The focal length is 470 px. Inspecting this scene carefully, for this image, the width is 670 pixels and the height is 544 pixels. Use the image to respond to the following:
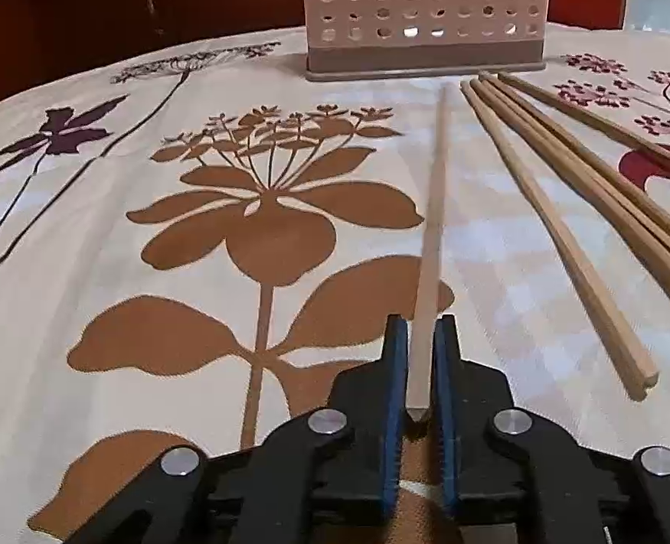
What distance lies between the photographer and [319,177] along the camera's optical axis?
0.212 m

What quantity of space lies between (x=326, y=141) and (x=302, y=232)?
7.8 cm

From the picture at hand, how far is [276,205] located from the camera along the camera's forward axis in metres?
0.198

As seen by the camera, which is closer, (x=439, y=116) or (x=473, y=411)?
(x=473, y=411)

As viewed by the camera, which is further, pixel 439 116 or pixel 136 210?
pixel 439 116

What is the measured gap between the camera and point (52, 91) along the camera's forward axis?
1.324 feet

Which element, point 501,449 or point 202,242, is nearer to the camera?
point 501,449

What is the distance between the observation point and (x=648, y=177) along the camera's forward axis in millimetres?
185

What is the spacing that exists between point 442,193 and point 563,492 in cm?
14.7

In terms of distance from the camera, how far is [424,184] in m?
0.199

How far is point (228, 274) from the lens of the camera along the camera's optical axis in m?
0.166

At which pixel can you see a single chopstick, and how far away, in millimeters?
(433,210), 183 millimeters

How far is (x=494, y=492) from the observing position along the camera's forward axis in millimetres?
68

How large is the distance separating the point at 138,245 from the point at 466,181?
0.471 ft

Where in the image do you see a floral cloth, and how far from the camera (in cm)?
(40,256), 18.7 cm

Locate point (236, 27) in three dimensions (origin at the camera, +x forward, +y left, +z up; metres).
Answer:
(0.679, 0.174, 0.383)

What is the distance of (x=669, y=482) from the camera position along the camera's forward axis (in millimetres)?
58

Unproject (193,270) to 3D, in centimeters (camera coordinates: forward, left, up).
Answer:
(17.0, 5.3, 0.0)

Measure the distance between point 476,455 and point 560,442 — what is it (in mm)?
15
